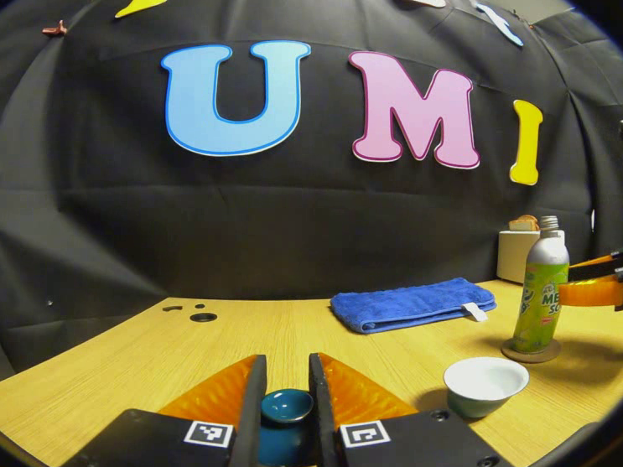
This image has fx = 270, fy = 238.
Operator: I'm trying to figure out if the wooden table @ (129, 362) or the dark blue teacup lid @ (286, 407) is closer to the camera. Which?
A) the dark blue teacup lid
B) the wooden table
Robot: A
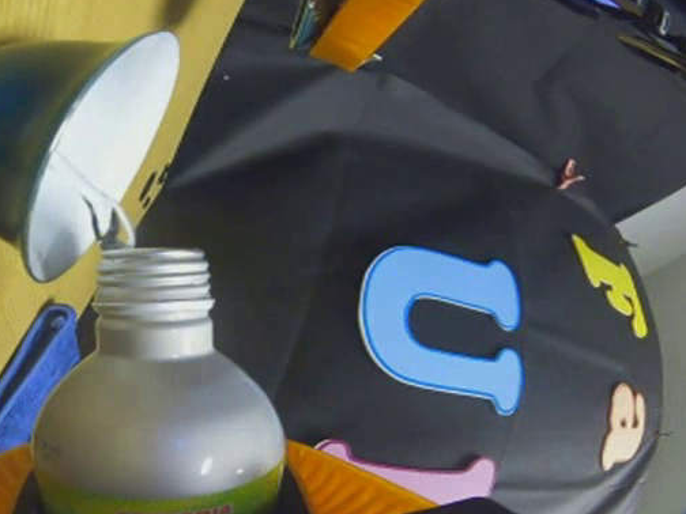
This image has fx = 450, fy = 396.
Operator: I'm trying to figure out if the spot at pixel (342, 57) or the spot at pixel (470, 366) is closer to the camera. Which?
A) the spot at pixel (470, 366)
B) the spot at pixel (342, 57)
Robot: B
